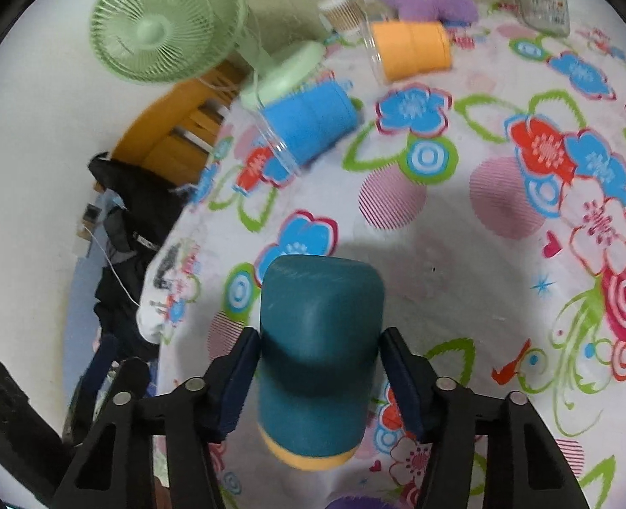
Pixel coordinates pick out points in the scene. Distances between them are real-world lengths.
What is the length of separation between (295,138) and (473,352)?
0.204 metres

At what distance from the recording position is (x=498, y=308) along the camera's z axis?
12.2cm

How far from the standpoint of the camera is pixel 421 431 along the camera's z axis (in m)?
0.059

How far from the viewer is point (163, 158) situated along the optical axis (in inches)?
28.30

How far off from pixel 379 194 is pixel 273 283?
0.397 ft

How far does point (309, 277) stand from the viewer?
0.101 meters

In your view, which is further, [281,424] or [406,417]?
[281,424]

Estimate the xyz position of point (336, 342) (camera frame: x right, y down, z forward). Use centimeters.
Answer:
(0.9, 3.4, 9.5)

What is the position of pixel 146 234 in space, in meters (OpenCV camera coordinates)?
(-0.571, -0.073, 0.760)

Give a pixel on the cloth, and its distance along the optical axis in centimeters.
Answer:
[470, 274], 13.9 centimeters

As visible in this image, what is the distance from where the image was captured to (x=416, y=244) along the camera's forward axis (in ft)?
0.539

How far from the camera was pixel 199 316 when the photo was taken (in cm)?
27.1

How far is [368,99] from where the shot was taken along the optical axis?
0.771ft

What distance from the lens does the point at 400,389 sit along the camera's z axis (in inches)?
3.15

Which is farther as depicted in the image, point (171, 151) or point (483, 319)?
point (171, 151)

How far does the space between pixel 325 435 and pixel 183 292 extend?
274 millimetres

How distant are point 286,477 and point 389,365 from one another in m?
0.159

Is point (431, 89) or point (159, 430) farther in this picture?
point (431, 89)
